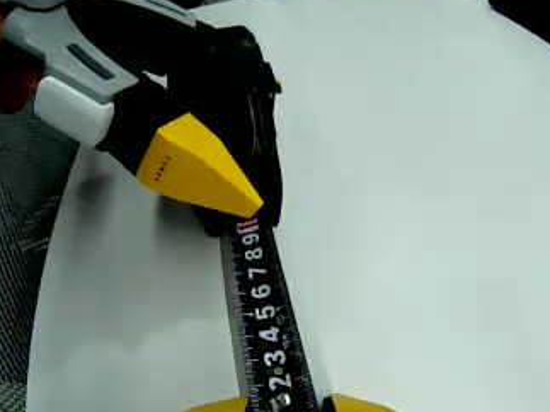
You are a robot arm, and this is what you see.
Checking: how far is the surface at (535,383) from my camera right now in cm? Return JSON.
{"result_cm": 10.6}
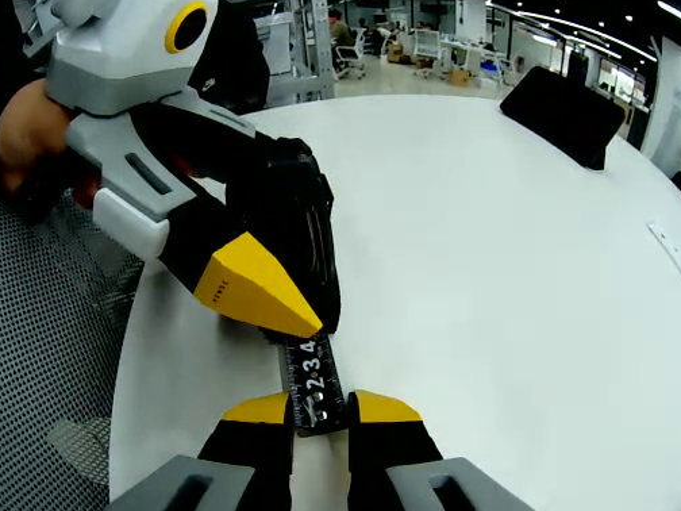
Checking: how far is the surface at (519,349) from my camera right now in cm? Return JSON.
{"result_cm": 13.4}
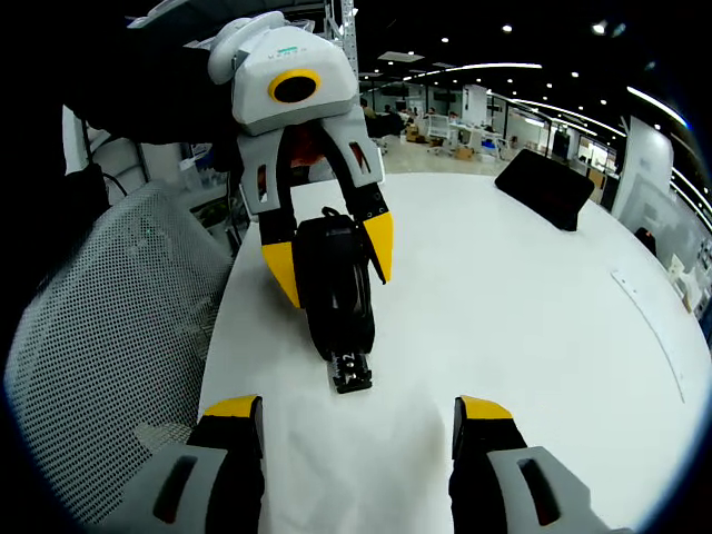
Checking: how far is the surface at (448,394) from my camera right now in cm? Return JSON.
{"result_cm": 14.0}
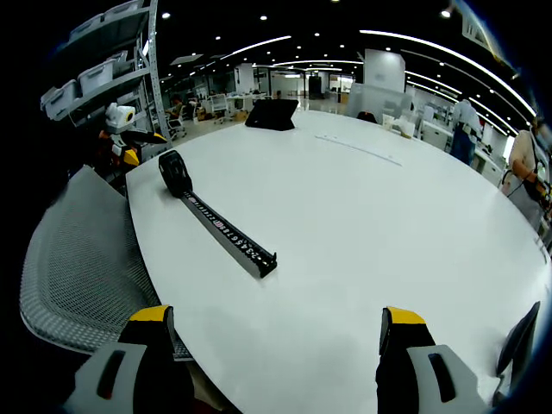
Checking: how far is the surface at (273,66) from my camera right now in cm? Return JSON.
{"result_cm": 476.2}
